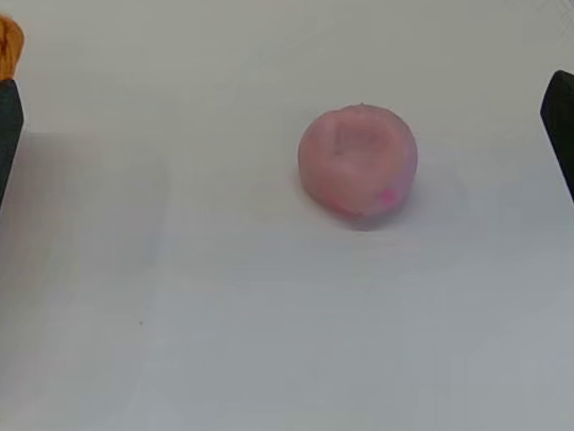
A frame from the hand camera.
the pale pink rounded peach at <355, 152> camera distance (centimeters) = 34.0
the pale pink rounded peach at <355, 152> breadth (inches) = 2.3
